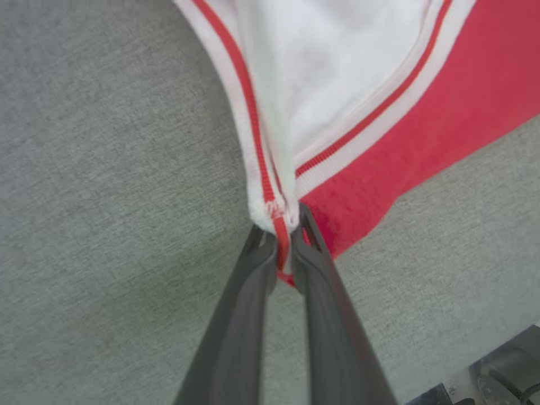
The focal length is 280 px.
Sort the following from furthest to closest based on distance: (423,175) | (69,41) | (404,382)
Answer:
(404,382) → (423,175) → (69,41)

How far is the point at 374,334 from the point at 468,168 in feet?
0.306

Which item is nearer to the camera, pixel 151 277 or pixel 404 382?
pixel 151 277

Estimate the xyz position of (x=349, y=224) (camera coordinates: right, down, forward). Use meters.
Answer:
(0.036, 0.010, 0.122)

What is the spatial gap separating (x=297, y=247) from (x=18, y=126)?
4.61 inches

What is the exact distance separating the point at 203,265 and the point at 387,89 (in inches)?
4.26

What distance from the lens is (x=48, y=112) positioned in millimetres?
104

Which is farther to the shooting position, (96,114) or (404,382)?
(404,382)

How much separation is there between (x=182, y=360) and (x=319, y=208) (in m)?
0.096

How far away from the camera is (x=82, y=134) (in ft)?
0.349

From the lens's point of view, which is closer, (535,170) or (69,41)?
(69,41)

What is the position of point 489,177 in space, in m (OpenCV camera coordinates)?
(0.105, -0.012, 0.127)

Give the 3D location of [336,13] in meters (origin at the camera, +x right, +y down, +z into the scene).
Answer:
(0.026, -0.075, 0.104)

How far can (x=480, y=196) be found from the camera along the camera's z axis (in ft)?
0.421

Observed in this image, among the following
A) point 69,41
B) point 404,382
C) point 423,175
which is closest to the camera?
point 69,41

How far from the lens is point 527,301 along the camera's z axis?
14.8 cm

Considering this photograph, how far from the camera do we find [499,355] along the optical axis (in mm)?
348

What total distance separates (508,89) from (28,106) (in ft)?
0.668

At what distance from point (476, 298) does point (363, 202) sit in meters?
0.089

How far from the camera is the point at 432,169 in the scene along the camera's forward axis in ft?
0.404

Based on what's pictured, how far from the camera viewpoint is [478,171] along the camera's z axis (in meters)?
0.126

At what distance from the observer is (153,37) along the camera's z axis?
103 mm

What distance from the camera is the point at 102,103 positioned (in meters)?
0.105
